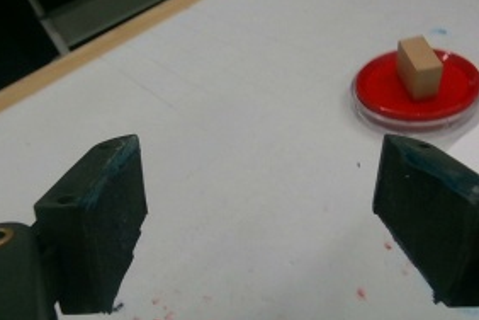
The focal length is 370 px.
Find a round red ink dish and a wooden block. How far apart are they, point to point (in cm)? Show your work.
Round red ink dish: pixel (384, 104), depth ≈ 23.1 cm
Wooden block: pixel (420, 67), depth ≈ 21.0 cm
Gap in the image plane ≈ 2.1 cm
Depth gap = 23.1 - 21.0 = 2.1 cm
Straight-line distance = √(gap in the image plane² + depth gap²) = √(2.1² + 2.1²) = 3.0 cm
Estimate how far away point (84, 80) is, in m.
0.371
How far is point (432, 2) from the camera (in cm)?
32.5
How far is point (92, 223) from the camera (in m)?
0.076
